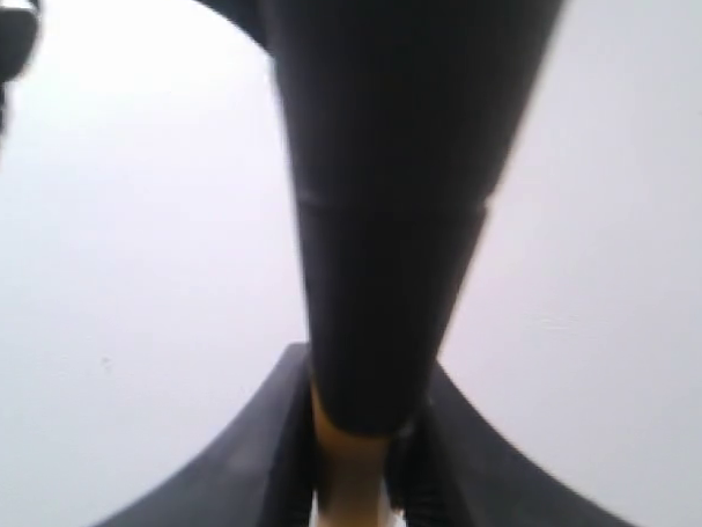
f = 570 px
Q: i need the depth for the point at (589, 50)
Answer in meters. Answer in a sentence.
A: From the lens, the point at (589, 50) is about 0.453 meters away.
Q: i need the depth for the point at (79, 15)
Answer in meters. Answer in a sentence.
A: From the lens, the point at (79, 15) is about 0.486 meters away.
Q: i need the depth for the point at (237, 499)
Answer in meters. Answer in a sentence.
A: From the lens, the point at (237, 499) is about 0.066 meters away.
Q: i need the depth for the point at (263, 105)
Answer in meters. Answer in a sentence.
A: From the lens, the point at (263, 105) is about 0.444 meters away.
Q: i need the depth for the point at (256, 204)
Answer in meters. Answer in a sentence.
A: From the lens, the point at (256, 204) is about 0.435 meters away.
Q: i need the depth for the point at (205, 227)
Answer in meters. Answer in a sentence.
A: From the lens, the point at (205, 227) is about 0.436 meters away.
